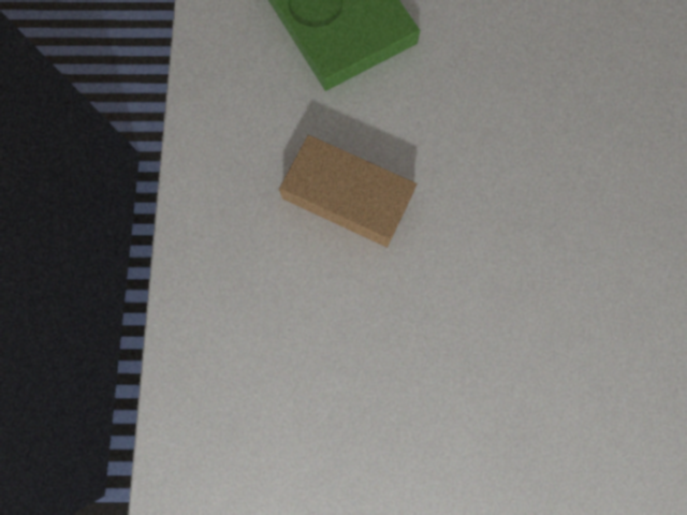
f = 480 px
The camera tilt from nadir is 12 degrees.
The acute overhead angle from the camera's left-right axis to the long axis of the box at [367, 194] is 26 degrees.
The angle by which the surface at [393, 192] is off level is 0 degrees.
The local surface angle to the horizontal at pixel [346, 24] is 0 degrees.
